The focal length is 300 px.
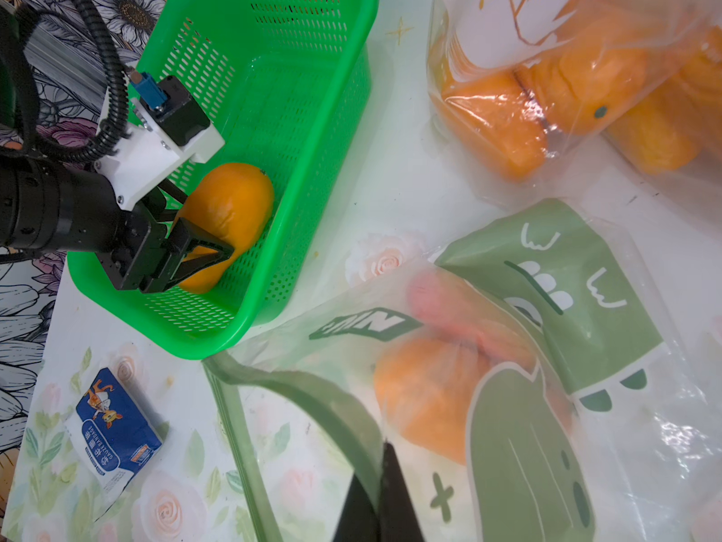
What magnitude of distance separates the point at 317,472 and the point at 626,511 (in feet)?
0.818

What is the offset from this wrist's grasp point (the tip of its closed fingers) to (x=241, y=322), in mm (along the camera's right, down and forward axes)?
(-104, -14, 162)

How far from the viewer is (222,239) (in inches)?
12.64

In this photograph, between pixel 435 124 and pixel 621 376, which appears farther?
pixel 435 124

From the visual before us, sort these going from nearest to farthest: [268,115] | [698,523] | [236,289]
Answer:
[698,523]
[236,289]
[268,115]

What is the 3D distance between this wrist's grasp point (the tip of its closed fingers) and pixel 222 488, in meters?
0.324

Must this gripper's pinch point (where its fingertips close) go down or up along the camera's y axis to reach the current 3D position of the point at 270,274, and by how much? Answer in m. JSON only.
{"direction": "up", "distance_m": 0.051}

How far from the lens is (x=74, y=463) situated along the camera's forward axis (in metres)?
0.405

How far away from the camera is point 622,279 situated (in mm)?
227

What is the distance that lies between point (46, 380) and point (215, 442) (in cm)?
31.4

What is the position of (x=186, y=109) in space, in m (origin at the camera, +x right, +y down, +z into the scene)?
(-0.126, -0.109, 0.232)

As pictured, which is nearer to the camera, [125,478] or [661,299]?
[661,299]

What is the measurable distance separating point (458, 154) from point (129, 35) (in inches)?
20.50

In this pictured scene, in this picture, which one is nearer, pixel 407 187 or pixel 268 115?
pixel 407 187

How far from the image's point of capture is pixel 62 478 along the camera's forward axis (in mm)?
407

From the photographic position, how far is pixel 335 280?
0.328 m

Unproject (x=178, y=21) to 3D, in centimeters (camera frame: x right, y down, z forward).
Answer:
(-20.3, -25.9, 36.0)

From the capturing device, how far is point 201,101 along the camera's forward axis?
397mm

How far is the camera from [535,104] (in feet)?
0.690

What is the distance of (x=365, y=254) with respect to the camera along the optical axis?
0.322 metres

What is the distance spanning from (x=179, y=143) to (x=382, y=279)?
197mm

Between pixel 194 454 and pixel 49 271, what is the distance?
1.333 ft

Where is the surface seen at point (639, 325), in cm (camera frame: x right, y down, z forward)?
(21.2, 3.9, 21.9)

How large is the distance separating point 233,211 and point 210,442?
0.784ft

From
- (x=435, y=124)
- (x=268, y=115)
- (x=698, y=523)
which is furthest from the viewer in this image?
(x=268, y=115)

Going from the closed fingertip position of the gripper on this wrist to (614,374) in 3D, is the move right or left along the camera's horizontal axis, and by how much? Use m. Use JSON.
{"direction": "right", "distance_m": 0.183}

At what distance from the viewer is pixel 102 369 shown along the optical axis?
0.391 m
